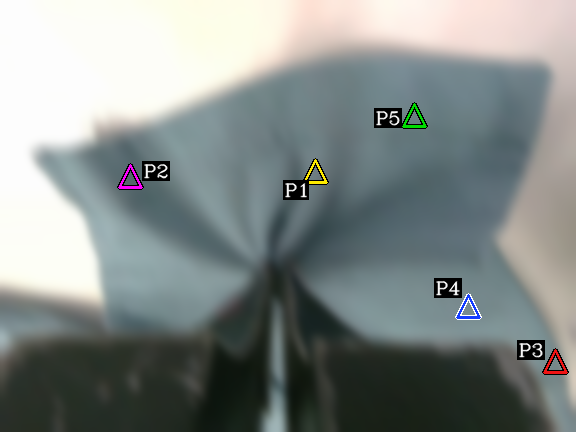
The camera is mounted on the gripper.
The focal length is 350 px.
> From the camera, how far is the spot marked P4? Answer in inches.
5.9 inches
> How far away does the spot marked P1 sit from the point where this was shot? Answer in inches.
4.8 inches
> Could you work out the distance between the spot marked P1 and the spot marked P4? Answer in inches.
3.6 inches
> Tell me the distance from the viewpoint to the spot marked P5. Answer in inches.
4.5 inches
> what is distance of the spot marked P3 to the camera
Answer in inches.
6.4 inches
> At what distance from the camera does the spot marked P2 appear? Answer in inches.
5.1 inches
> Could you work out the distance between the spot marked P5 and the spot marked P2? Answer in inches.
4.0 inches
